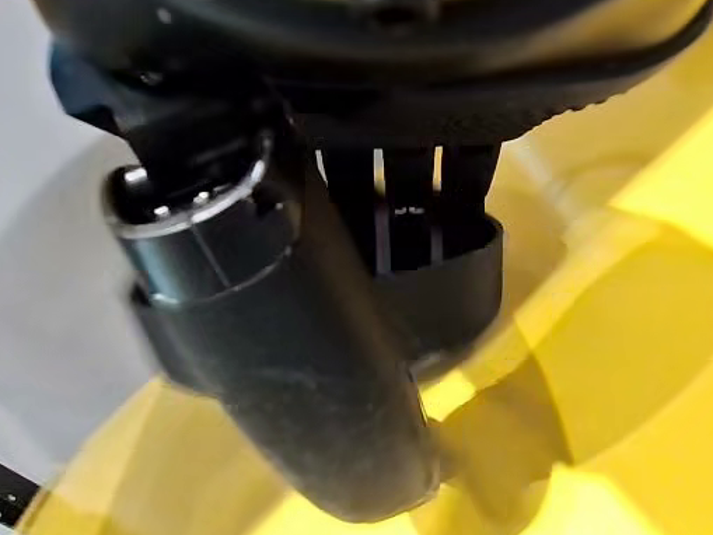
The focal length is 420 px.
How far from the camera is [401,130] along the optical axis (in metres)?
0.063

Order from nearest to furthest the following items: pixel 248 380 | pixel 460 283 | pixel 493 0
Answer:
pixel 493 0 < pixel 248 380 < pixel 460 283

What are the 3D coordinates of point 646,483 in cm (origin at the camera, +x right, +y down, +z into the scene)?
(6.1, 4.6, 8.8)

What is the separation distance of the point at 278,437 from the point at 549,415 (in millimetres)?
75

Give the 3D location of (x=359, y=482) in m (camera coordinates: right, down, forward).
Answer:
(0.001, 0.040, 0.079)

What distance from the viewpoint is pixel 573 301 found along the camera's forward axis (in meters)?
0.125

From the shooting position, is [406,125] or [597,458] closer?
[406,125]

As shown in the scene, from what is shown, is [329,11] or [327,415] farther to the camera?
[327,415]

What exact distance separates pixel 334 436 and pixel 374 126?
0.051 m

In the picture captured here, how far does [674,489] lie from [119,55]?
121mm

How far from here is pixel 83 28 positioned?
4.9 cm

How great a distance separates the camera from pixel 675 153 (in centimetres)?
13.3

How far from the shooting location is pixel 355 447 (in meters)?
0.074

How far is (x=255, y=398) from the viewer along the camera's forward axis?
0.066 m

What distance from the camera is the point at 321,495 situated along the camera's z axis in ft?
0.260

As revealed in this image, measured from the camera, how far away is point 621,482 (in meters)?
0.091

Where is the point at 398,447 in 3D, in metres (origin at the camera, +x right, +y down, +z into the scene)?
(0.008, 0.033, 0.077)

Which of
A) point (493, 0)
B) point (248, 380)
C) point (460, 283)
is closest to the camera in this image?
point (493, 0)

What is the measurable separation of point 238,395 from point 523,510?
3.00 inches

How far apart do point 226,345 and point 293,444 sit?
0.023m

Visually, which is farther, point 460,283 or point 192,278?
point 460,283

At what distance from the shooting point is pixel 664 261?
0.115 meters

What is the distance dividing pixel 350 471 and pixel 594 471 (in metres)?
0.059
